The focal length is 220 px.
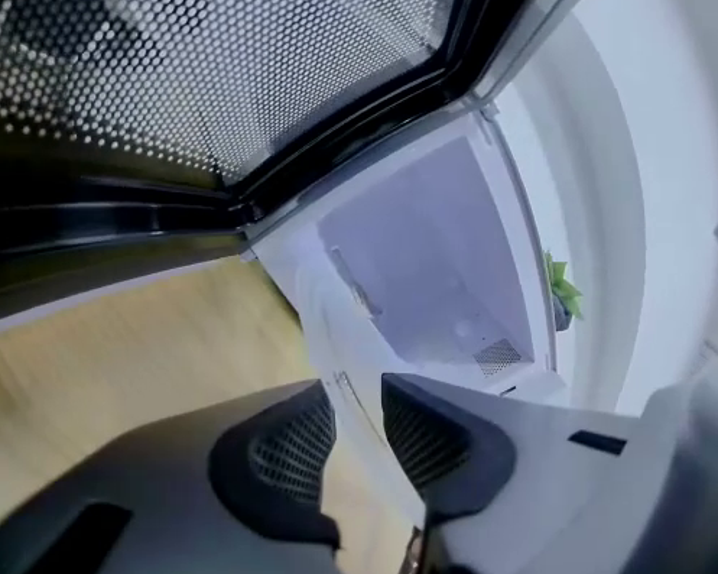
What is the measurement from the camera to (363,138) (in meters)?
0.108

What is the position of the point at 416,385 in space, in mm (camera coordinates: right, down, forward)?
(27, 46, 96)

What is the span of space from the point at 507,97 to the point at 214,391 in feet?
2.298

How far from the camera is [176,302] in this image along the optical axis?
11.6cm

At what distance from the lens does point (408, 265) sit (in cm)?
45.3

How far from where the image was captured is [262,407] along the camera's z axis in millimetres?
74

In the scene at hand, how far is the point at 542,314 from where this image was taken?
0.206 metres

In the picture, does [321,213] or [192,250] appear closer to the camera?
[192,250]

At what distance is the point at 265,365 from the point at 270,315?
0.152 ft

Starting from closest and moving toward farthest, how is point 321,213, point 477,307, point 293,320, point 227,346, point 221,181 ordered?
1. point 221,181
2. point 227,346
3. point 321,213
4. point 293,320
5. point 477,307

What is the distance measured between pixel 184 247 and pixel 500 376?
35.0cm

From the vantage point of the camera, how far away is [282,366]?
7.10 inches

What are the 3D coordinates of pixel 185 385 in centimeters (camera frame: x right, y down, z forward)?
(-10.1, 5.9, 10.3)

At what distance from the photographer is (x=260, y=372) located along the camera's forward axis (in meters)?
0.157

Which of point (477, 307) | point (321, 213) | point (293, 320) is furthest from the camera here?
point (477, 307)

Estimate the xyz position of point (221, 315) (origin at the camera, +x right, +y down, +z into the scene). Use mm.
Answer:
(-101, 22, 146)

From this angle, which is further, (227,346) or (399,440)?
(227,346)

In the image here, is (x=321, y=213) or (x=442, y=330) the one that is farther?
(x=442, y=330)

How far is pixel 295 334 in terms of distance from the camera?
214mm

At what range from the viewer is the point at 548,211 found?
0.442 metres

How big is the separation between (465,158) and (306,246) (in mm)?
161

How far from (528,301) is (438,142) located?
0.603 ft

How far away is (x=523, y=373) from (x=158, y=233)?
371 millimetres
